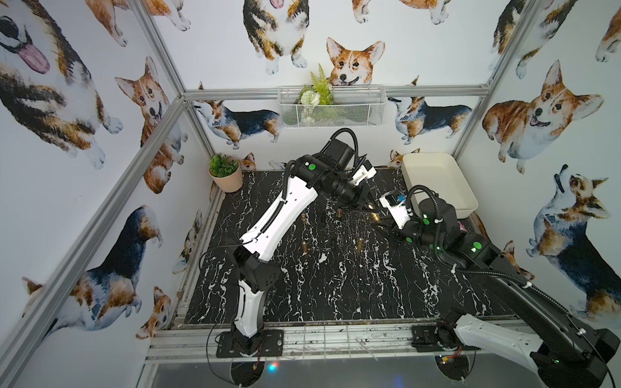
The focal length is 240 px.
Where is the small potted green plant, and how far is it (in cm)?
(226, 171), 105.2 cm
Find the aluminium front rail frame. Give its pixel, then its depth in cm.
(357, 341), 76.2 cm
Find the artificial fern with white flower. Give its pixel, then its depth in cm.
(318, 92), 83.2 cm
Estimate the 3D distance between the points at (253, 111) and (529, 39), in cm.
101.1
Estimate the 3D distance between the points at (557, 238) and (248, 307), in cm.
88.6
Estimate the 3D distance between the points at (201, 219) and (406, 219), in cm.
90.1
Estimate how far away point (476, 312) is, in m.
0.811
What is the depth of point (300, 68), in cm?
89.0
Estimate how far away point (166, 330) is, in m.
0.827
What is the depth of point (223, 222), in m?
1.048
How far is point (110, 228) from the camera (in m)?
0.579
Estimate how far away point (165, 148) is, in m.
0.840
